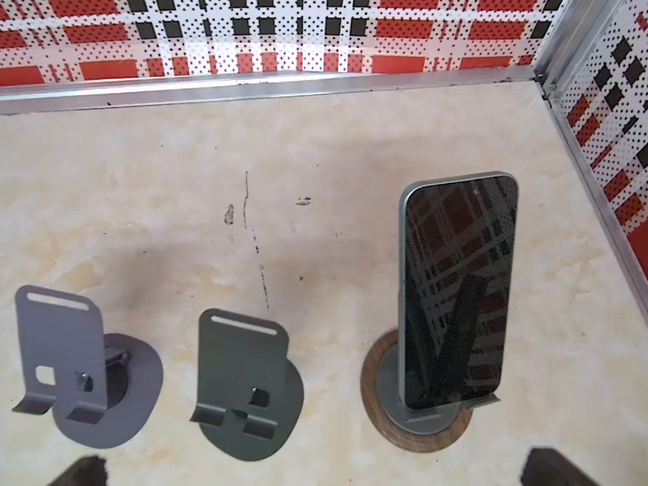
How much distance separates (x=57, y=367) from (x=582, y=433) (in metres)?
0.400

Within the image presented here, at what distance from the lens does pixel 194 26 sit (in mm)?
501

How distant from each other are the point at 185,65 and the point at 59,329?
1.203 feet

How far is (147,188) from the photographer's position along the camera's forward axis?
1.438ft

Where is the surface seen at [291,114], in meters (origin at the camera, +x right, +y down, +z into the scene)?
(-0.036, -0.137, 0.492)

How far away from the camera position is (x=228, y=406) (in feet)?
0.978

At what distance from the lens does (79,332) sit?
275mm

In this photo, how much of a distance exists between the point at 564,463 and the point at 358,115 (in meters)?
0.446

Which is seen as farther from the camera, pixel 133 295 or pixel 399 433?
pixel 133 295

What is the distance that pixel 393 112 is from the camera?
19.72 inches

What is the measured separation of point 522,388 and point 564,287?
0.344 feet

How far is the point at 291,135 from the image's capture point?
1.570 ft

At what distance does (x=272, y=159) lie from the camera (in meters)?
0.463

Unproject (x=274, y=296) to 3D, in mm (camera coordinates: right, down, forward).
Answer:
(-45, 46, 393)

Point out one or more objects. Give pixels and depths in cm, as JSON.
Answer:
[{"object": "wood-ringed round stand", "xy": [379, 410], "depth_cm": 34.7}]

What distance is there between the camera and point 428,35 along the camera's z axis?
52.8 centimetres

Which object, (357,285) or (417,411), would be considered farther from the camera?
(357,285)

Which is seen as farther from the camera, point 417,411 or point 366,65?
point 366,65
